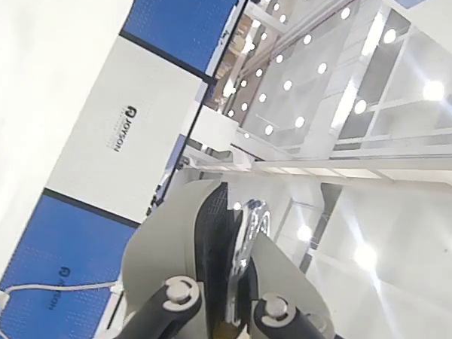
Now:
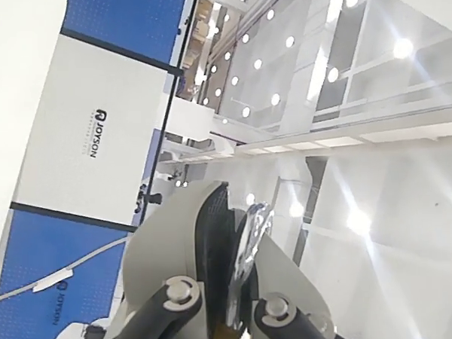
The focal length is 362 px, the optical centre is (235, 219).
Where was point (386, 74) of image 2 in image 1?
[413, 114]
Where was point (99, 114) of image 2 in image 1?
[129, 110]
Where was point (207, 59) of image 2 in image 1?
[239, 72]
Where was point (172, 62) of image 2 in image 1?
[208, 72]
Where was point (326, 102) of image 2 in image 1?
[350, 132]
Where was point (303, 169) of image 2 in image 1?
[316, 195]
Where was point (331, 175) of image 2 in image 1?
[343, 205]
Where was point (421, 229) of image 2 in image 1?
[427, 272]
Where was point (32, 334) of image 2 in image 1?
[26, 316]
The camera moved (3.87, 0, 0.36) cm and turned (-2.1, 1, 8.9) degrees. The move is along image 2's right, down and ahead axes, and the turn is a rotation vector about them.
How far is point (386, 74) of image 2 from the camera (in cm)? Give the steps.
Match in image 1: (413, 114)
Lens distortion: small
Without the rotation = (413, 114) rotated by (2.1, -1, -8.9) degrees = (388, 74)
Parallax in x = 388 - 386 = 2 px, too small to triangulate
Depth by eye ≈ 456.1 cm
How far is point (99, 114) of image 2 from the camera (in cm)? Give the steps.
Match in image 1: (129, 110)
Lens distortion: small
Without the rotation = (129, 110) rotated by (2.1, -1, -8.9) degrees = (104, 113)
Parallax in x = 104 - 99 = 5 px, too small to triangulate
Depth by eye ≈ 281.0 cm
